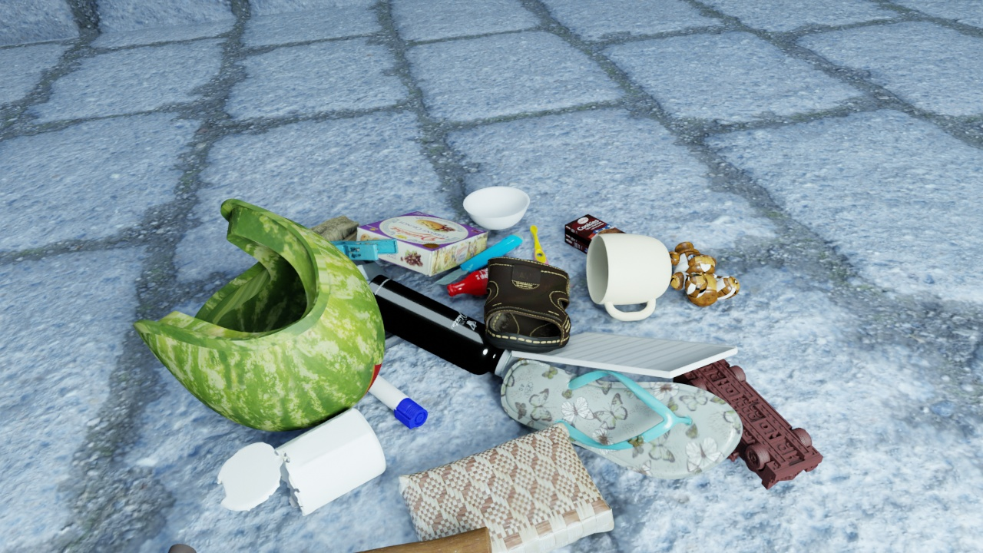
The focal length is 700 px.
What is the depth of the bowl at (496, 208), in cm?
117.5
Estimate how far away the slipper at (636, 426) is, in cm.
74.0
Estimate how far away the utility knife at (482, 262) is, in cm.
107.2
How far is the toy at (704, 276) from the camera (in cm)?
97.6
